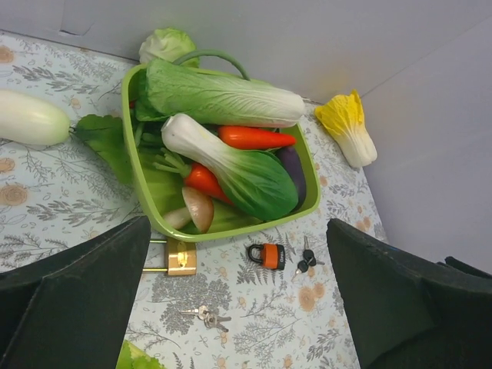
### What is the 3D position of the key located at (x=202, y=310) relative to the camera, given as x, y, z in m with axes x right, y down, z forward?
(-0.056, 0.184, 0.447)

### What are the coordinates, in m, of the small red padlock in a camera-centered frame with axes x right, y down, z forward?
(0.058, 0.118, 0.536)

